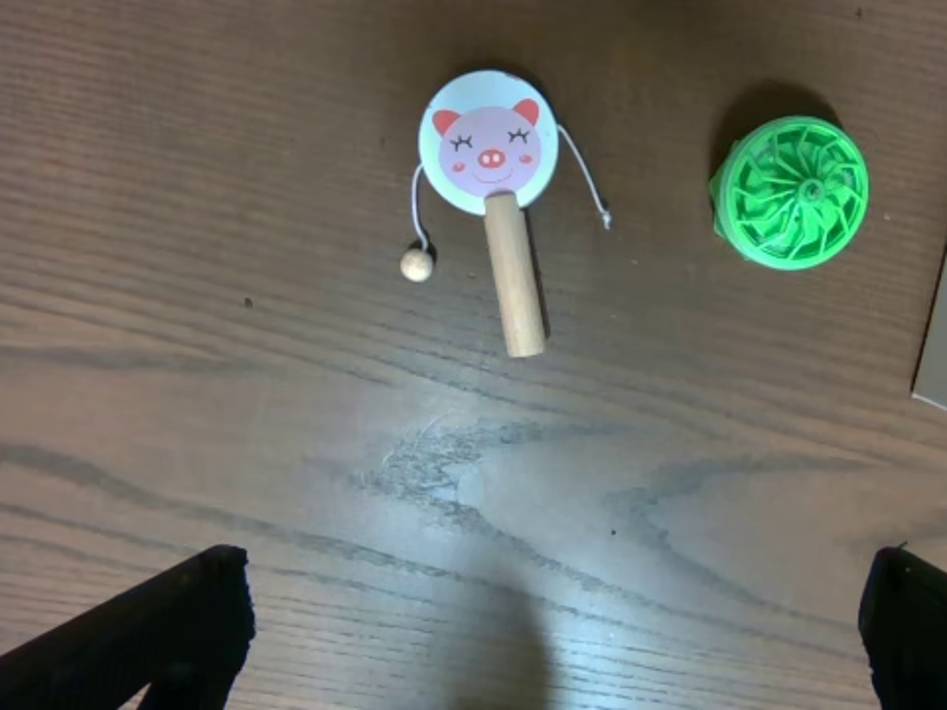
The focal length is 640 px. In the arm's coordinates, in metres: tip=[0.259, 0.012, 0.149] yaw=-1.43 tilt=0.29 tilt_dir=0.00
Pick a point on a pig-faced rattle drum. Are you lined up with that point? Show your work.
Pig-faced rattle drum: pixel (492, 131)
Where the gripper would land: (528, 373)
Gap right in the image ≈ -0.014 m
Gap up in the image ≈ 0.090 m
Image right, in the arm's axes = (cos(yaw), sin(yaw)) = (cos(-1.43), sin(-1.43)) = (0.140, -0.990)
Image up, in the arm's axes = (-sin(yaw), cos(yaw)) = (0.990, 0.140)
Move = gap right × image right + gap up × image up = -0.014 × (0.140, -0.990) + 0.090 × (0.990, 0.140) = (0.087, 0.026) m
New position = tip + move = (0.259, 0.012) + (0.087, 0.026) = (0.346, 0.038) m
Length of the move = √(0.087² + 0.026²) = 0.091 m
Lined up (within 0.02 m)? 0.091 ≥ 0.02, so no
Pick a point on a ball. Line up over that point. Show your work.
Ball: pixel (417, 259)
Where the gripper would land: (528, 373)
Gap right in the image ≈ -0.042 m
Gap up in the image ≈ 0.044 m
Image right, in the arm's axes = (cos(yaw), sin(yaw)) = (cos(-1.43), sin(-1.43)) = (0.140, -0.990)
Image up, in the arm's axes = (-sin(yaw), cos(yaw)) = (0.990, 0.140)
Move = gap right × image right + gap up × image up = -0.042 × (0.140, -0.990) + 0.044 × (0.990, 0.140) = (0.038, 0.048) m
New position = tip + move = (0.259, 0.012) + (0.038, 0.048) = (0.297, 0.060) m
Length of the move = √(0.038² + 0.048²) = 0.061 m
Lined up before moving (within 0.02 m)? 0.061 ≥ 0.02, so no
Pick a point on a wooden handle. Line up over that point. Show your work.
Wooden handle: pixel (506, 217)
Where the gripper would land: (528, 373)
Gap right in the image ≈ -0.009 m
Gap up in the image ≈ 0.060 m
Image right, in the arm's axes = (cos(yaw), sin(yaw)) = (cos(-1.43), sin(-1.43)) = (0.140, -0.990)
Image up, in the arm's axes = (-sin(yaw), cos(yaw)) = (0.990, 0.140)
Move = gap right × image right + gap up × image up = -0.009 × (0.140, -0.990) + 0.060 × (0.990, 0.140) = (0.058, 0.017) m
New position = tip + move = (0.259, 0.012) + (0.058, 0.017) = (0.317, 0.029) m
Length of the move = √(0.058² + 0.017²) = 0.060 m
Lined up before moving (within 0.02 m)? 0.060 ≥ 0.02, so no
